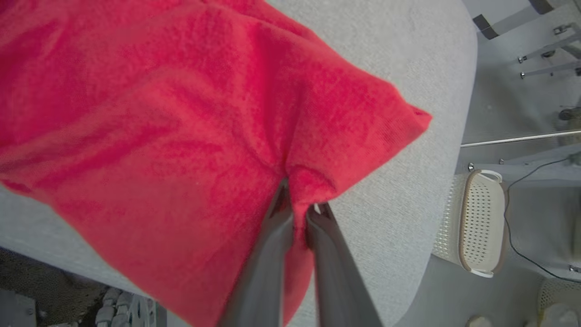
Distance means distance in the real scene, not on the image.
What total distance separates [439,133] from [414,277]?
0.506 feet

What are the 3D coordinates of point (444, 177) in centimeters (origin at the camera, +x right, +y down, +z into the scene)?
(16.9, 1.7, 24.0)

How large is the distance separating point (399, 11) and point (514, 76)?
1416mm

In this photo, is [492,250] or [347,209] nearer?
[347,209]

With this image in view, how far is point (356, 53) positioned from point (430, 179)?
0.487ft

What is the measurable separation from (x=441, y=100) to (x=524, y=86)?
1.460 metres

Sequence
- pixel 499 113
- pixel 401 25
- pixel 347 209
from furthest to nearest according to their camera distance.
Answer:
pixel 499 113
pixel 401 25
pixel 347 209

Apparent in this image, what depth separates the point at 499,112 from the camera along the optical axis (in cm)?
103.0

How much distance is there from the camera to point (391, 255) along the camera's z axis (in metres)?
0.216

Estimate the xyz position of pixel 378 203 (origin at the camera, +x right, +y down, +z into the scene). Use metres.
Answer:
(0.082, 0.038, 0.206)

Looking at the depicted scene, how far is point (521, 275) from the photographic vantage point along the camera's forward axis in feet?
3.492

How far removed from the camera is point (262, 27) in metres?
0.132

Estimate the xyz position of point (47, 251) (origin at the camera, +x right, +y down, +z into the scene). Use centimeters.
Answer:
(-15.6, 5.8, 13.5)

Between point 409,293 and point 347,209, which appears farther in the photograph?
point 409,293

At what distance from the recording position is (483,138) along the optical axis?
0.964m

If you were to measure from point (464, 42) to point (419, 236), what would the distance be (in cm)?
23.6

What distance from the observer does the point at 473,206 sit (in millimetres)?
787

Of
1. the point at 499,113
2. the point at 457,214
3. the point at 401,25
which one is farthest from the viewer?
the point at 499,113

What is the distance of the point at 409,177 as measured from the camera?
219 millimetres

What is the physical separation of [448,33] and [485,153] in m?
1.008

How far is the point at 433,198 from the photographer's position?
0.769 ft

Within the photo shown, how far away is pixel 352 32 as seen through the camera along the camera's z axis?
19.3cm
